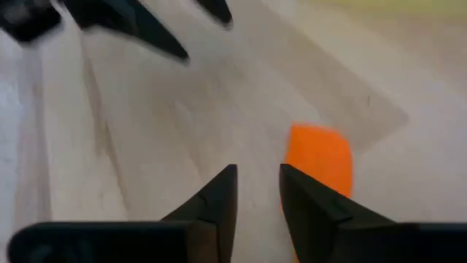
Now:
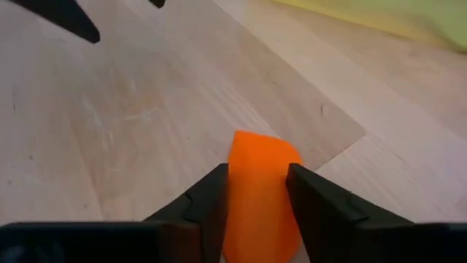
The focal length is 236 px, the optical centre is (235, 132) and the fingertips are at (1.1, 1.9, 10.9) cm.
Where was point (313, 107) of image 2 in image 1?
[361, 98]
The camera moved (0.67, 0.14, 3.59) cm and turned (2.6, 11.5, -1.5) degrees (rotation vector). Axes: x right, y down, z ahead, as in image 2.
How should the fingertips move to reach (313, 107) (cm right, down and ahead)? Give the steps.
In image 1: (361, 98)
Lens distortion: small
Without the rotation = (361, 98) rotated by (-2.6, -11.5, 1.5) degrees = (306, 114)
Shift in x = 306 - 313 = -7 px, too small to triangulate
Depth ≈ 13.3 cm
Right of the camera = (x - centre x) · depth / focal length = (313 - 235) · 13.3 / 236 = 4.4 cm
Down from the camera = (y - centre y) · depth / focal length = (107 - 132) · 13.3 / 236 = -1.4 cm
From the fingertips = (right, down, depth) - fingertips = (4.4, -1.4, 13.3) - (1.1, 1.9, 10.9) = (3.3, -3.3, 2.4) cm
Is that point where the fingertips would close? no
